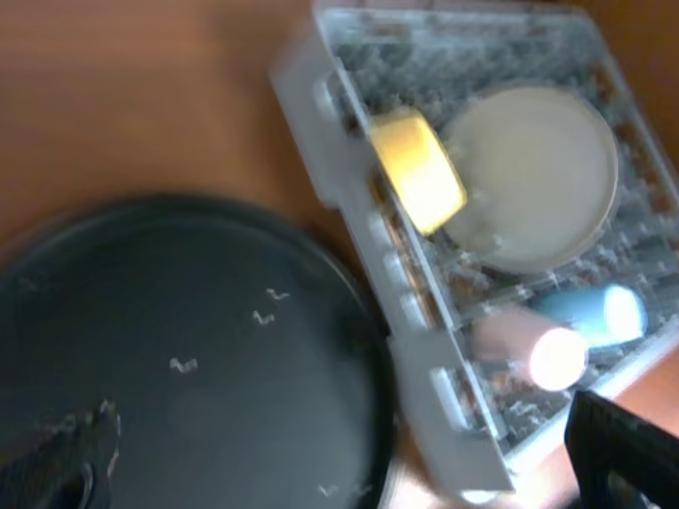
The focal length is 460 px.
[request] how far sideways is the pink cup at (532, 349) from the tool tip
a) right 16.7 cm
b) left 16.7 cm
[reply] a
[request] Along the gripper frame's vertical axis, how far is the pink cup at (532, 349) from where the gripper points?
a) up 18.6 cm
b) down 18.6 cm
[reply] b
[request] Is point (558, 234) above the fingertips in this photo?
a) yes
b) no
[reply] a
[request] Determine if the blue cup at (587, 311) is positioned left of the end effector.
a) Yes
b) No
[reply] b
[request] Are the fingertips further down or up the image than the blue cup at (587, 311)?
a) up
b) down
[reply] b
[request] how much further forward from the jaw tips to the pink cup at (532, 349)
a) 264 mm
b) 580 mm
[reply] a
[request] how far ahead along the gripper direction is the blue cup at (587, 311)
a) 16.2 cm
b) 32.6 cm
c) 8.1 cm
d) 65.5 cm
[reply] b
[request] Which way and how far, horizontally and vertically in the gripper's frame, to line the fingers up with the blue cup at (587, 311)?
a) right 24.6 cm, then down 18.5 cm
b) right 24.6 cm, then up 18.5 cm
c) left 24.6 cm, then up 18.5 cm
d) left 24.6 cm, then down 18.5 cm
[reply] a
